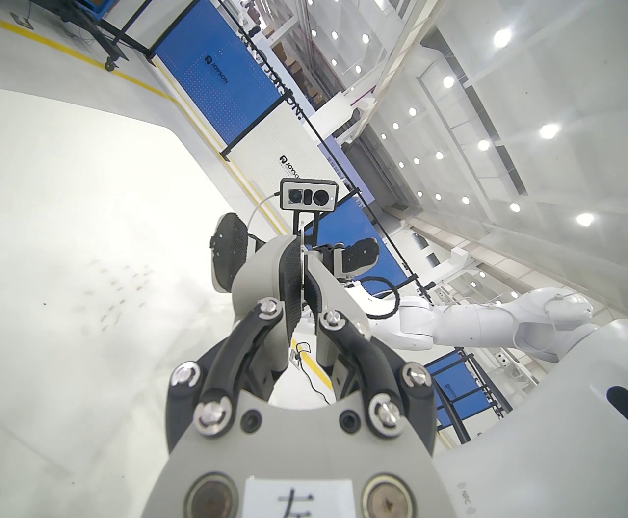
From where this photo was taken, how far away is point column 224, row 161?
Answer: Close to 304.6 centimetres.
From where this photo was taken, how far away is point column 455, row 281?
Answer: Close to 611.6 centimetres.
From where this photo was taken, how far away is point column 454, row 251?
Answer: Close to 563.4 centimetres.
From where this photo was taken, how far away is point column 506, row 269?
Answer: Close to 510.6 centimetres.
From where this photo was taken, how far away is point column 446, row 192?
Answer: Close to 603.5 centimetres.
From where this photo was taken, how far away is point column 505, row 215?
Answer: Close to 488.1 centimetres.
